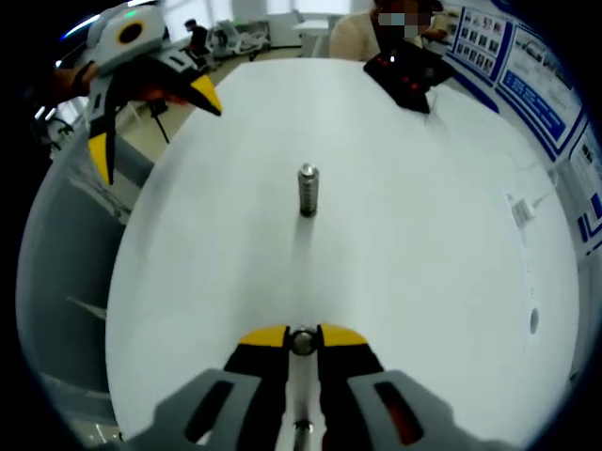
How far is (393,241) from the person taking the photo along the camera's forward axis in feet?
0.56

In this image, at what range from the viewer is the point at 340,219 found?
0.592ft

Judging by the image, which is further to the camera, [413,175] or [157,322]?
[413,175]

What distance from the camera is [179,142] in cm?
24.6

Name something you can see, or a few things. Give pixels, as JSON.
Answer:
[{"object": "held pin", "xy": [303, 341]}]

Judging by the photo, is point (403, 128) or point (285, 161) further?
point (403, 128)

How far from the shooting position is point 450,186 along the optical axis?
19.9 cm

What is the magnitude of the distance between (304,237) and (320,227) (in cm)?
1.7

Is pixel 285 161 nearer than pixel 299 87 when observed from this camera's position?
Yes

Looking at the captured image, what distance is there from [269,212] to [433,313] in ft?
0.59

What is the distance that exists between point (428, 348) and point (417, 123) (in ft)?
1.06

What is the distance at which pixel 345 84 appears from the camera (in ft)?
1.02

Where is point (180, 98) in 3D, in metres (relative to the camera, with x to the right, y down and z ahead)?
(-0.137, -0.149, 0.147)

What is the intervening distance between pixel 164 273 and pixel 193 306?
5.0 cm

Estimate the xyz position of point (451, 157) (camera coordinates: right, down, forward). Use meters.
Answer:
(0.223, -0.115, 0.223)

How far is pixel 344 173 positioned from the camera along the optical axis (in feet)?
0.67

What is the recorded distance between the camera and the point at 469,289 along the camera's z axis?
0.14m

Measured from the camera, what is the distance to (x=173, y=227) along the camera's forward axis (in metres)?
0.18
